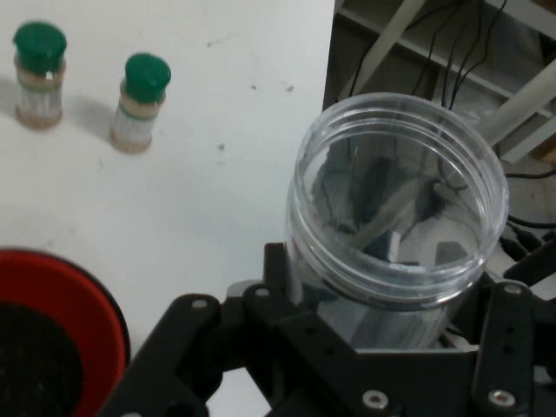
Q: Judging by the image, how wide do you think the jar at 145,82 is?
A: 32 mm
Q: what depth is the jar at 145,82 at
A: 414 mm
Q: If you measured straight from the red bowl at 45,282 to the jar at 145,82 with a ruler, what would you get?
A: 168 mm
